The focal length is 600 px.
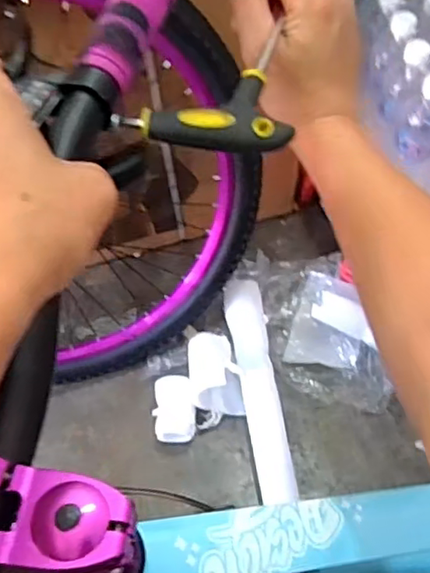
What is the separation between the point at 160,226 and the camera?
1138 millimetres

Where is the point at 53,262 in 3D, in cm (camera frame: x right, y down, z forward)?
(-6.8, -1.0, 25.8)

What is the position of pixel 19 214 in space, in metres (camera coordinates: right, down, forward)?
(-0.080, -0.029, 0.252)

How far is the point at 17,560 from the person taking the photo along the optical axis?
0.233m

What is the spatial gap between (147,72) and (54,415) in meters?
0.567

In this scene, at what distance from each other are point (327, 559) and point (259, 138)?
0.803 feet

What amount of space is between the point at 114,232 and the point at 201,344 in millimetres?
277

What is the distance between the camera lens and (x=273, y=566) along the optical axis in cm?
33.9

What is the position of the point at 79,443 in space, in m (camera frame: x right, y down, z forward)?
(-0.227, 0.264, 0.998)

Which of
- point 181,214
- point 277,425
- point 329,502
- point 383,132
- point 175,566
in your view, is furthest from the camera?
point 181,214

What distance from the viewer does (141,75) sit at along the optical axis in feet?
2.793

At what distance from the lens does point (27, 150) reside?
0.267m

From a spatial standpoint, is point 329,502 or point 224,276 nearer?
point 329,502

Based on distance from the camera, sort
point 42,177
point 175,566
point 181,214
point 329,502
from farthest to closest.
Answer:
point 181,214 → point 329,502 → point 175,566 → point 42,177

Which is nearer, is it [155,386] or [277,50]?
[277,50]

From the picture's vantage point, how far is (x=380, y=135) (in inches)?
34.19

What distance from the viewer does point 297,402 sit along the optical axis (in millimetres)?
1019

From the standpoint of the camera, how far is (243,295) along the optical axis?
1.063m

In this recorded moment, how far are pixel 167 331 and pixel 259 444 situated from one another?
24.5cm

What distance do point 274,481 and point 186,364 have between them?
0.248m

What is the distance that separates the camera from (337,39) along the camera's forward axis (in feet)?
1.283

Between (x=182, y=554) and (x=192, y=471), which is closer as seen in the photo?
(x=182, y=554)

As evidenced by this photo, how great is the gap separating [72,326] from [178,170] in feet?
1.110
